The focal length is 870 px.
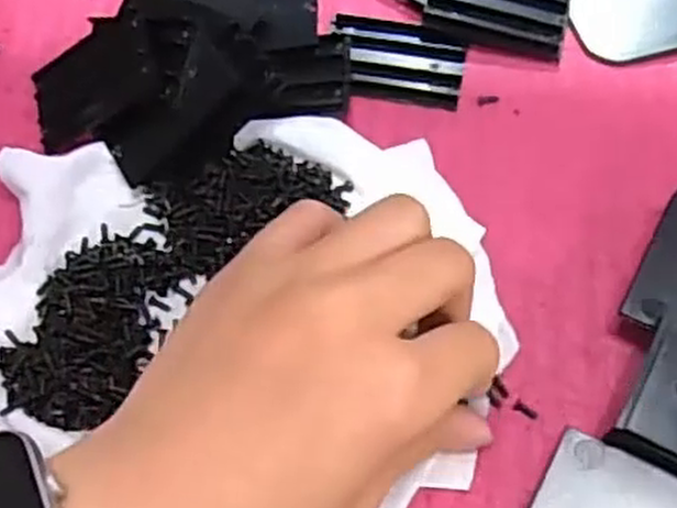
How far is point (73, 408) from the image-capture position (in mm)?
274

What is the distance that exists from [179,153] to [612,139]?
15.8 centimetres

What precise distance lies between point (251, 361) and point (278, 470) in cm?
2.8

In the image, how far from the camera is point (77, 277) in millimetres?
290

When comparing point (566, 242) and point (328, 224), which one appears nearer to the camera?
point (328, 224)

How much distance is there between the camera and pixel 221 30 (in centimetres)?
31.0

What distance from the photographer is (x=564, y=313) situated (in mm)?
296

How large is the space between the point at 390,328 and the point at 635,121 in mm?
159

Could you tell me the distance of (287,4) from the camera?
338 millimetres

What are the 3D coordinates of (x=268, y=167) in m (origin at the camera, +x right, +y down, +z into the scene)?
(-0.025, -0.031, 0.309)

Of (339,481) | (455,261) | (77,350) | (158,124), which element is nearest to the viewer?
(339,481)

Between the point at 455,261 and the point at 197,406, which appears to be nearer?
the point at 197,406

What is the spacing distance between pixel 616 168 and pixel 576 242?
0.110 feet

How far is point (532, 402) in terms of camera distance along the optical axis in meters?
0.284

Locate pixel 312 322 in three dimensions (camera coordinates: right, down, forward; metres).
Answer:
(-0.007, 0.017, 0.217)

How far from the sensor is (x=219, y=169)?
307mm

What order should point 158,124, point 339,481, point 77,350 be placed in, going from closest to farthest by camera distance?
point 339,481 < point 77,350 < point 158,124

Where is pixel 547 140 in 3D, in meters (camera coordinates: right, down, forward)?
(0.077, -0.042, 0.323)

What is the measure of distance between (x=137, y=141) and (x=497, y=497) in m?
0.173

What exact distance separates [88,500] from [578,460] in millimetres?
140

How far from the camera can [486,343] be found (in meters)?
0.246

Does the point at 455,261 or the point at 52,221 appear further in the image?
the point at 52,221

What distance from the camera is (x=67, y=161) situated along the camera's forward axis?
305 mm
